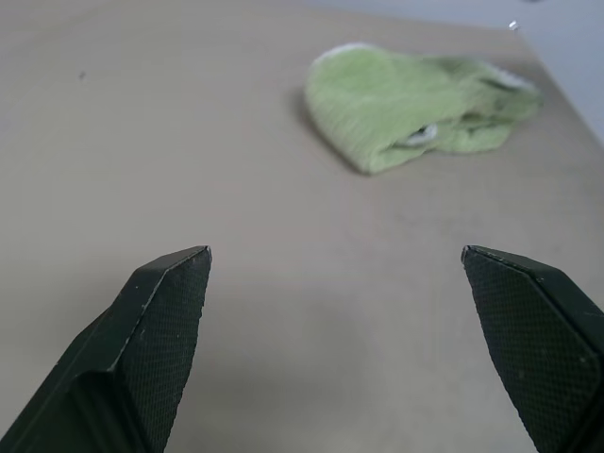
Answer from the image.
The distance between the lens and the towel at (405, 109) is 26.6 cm.
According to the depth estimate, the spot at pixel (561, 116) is 36.8 cm from the camera.
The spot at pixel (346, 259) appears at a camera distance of 21.4 cm.
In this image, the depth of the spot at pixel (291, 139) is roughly 29.3 cm.
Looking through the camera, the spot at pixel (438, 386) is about 16.3 cm away.
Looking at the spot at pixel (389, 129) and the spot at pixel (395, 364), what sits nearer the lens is the spot at pixel (395, 364).
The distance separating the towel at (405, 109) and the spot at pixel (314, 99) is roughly 6.7 cm.
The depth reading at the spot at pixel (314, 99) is 28.0 cm.
